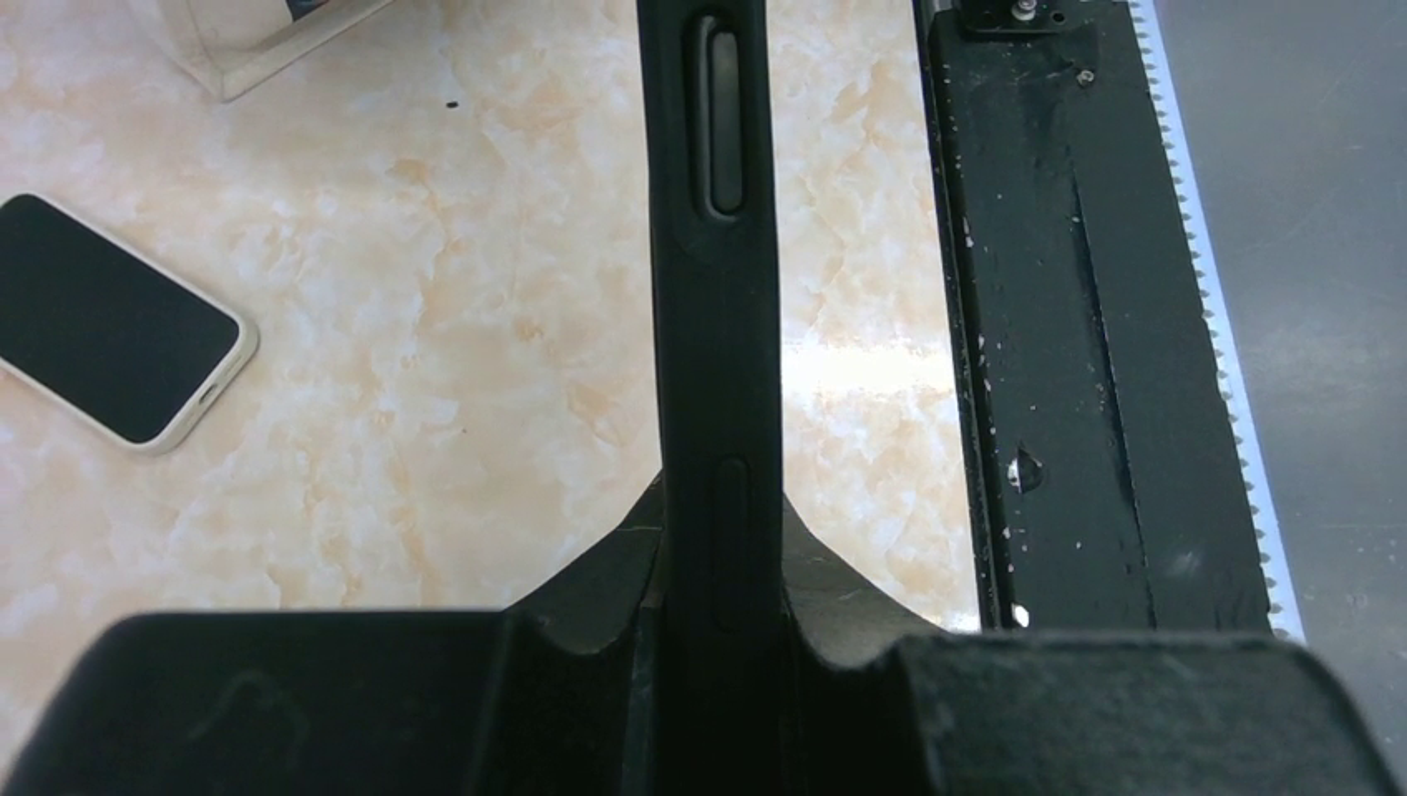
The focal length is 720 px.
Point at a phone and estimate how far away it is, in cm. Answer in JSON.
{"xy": [120, 340], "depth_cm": 33.0}
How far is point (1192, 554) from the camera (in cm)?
32.0
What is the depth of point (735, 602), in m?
0.077
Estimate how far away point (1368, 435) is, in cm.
34.0
